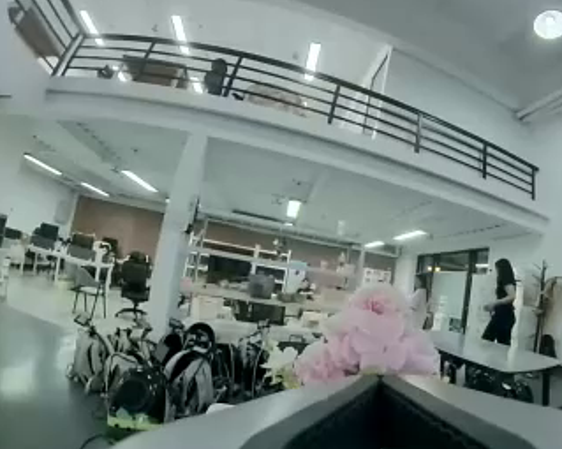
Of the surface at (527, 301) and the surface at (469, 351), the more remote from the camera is the surface at (527, 301).
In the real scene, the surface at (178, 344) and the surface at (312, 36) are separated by 542 cm, point to point.
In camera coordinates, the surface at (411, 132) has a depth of 330 cm.
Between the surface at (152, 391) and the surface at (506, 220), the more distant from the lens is the surface at (506, 220).
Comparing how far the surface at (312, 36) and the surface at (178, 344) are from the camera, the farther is the surface at (312, 36).
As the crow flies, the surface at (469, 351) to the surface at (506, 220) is 291 cm.
